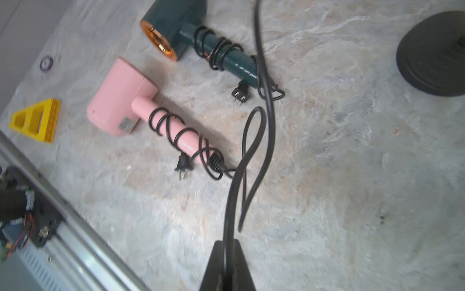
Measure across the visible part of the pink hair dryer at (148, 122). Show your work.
Physical span ~ 24.7 cm
Edge pixels: (101, 85), (220, 178)
Apparent span = sqrt((220 - 101)**2 + (178 - 85)**2) = 151 px
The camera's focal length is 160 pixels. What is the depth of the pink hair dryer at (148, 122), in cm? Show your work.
Depth = focal length * physical span / apparent span = 160 * 24.7 / 151 = 26.2 cm
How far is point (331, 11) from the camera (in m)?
0.281
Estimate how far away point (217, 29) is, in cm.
32.7
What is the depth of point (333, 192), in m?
0.238
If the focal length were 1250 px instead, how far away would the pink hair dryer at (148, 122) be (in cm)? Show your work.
Depth = focal length * physical span / apparent span = 1250 * 24.7 / 151 = 204.5 cm
